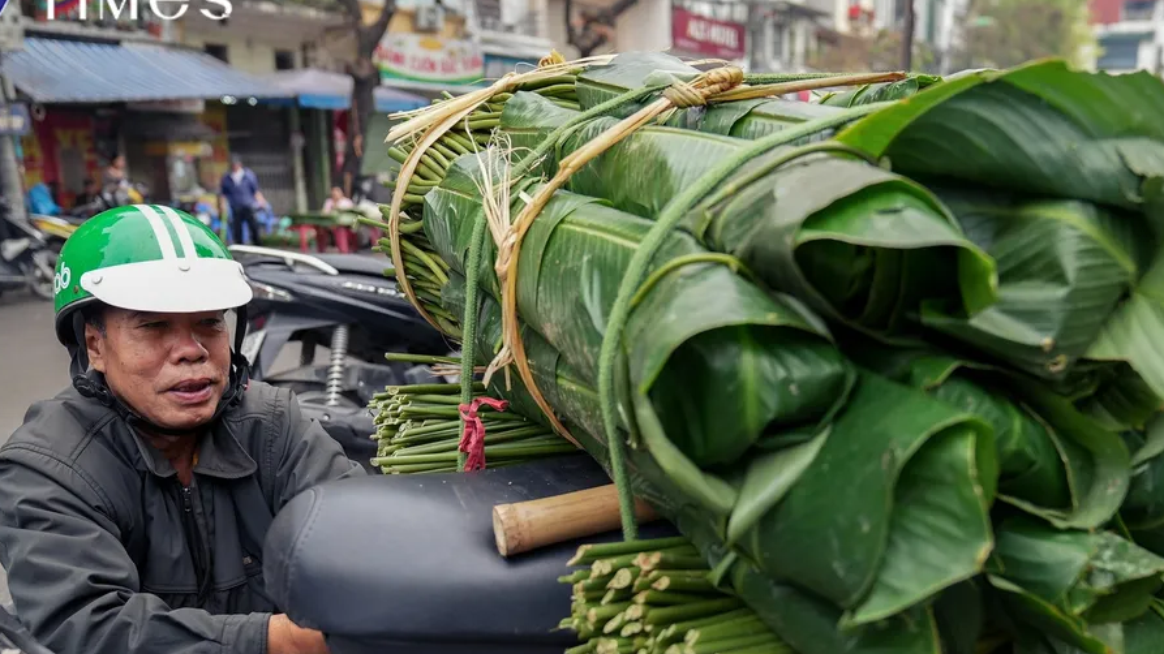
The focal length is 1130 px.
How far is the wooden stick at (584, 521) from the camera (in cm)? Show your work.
Edges: (494, 535), (650, 505)
Physical size: about 21.4 cm
Size in pixels = sqrt((650 - 494)^2 + (535 - 505)^2) = 159 px
Distance from the camera = focal length * physical size / size in pixels = 1130 * 21.4 / 159 = 152.1 cm
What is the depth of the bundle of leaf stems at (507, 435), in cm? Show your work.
Edges: (375, 457), (577, 447)
Physical size: about 37.0 cm
Size in pixels = sqrt((577 - 375)^2 + (457 - 447)^2) = 202 px
Distance from the camera = focal length * physical size / size in pixels = 1130 * 37.0 / 202 = 207.0 cm
